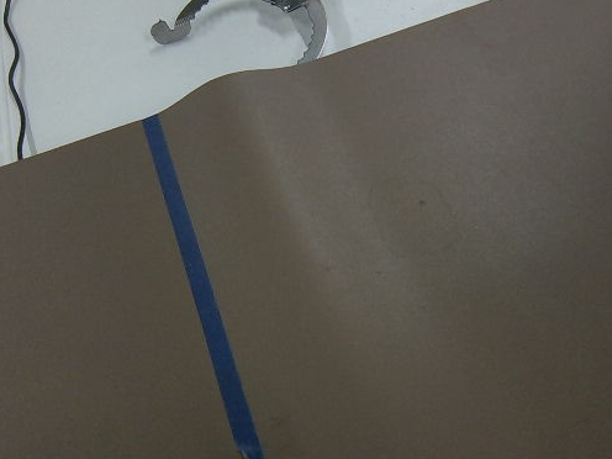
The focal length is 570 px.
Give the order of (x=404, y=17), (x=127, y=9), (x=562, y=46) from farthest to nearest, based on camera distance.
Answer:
(x=127, y=9), (x=404, y=17), (x=562, y=46)

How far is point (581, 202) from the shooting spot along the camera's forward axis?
11.33 inches

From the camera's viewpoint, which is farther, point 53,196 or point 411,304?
point 53,196

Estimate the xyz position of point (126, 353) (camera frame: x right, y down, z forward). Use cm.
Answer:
(-8.6, 5.9, 27.6)

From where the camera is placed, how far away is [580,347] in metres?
0.254

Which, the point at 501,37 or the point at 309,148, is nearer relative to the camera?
the point at 309,148

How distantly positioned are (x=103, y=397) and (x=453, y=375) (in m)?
0.161

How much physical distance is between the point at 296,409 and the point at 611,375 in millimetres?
139

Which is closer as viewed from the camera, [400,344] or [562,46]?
[400,344]

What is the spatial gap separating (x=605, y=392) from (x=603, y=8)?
23.7cm

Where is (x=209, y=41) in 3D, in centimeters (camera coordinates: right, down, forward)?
(-8.6, -16.7, 51.7)

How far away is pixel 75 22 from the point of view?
21.47 inches

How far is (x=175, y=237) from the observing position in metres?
0.302

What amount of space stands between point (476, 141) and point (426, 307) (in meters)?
0.102

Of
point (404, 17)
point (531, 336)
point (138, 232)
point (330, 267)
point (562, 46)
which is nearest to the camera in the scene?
point (531, 336)

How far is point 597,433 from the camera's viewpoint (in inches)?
9.29

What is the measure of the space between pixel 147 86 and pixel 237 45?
0.284 feet

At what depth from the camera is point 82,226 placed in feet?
1.024

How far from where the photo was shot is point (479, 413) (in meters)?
0.245

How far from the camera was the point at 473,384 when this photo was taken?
251mm

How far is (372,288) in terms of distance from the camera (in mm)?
277

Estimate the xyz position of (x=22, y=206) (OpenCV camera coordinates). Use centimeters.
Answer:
(-15.7, -1.3, 32.2)

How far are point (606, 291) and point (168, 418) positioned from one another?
0.691 feet
